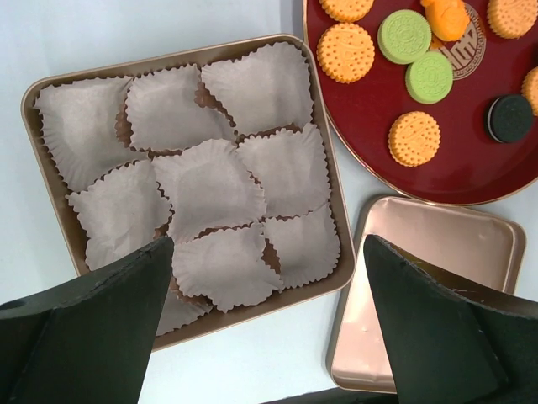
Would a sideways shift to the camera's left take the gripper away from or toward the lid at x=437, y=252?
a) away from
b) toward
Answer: a
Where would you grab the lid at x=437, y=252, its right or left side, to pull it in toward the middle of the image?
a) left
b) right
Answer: a
